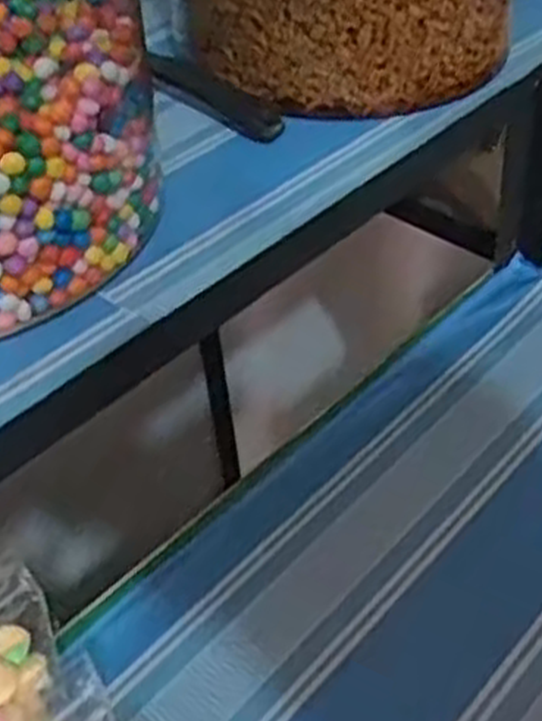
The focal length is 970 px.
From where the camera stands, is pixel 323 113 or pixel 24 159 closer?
pixel 24 159

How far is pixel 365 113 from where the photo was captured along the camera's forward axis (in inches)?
26.04

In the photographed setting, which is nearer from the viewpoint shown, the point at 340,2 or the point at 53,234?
the point at 53,234

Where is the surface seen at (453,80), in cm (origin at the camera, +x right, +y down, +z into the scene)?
(13.1, -20.0, 67.5)

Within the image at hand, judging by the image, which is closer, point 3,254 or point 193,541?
point 3,254

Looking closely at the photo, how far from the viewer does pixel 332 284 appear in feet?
4.787

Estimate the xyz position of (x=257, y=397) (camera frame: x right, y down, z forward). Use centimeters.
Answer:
(-2.2, 6.0, 167.9)

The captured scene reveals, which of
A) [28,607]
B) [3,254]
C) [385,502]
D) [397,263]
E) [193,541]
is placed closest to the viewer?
[28,607]

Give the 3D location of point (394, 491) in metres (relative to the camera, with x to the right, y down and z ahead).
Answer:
(0.082, 0.086, 0.665)

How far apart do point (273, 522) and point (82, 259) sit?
206 millimetres

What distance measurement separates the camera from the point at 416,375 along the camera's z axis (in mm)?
703

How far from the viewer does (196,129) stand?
66.9 cm

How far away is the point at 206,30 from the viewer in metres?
0.658

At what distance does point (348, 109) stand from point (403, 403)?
0.684ft

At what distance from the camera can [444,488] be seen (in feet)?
2.239

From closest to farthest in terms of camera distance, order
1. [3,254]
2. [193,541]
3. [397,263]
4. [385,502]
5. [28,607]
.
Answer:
1. [28,607]
2. [3,254]
3. [193,541]
4. [385,502]
5. [397,263]

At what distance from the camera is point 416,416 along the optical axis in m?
0.691

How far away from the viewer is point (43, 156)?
1.527 feet

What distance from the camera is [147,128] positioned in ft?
1.827

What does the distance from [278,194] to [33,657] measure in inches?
12.14

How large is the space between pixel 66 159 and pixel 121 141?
48 millimetres

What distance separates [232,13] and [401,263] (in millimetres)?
835

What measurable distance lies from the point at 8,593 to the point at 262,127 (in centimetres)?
34.6
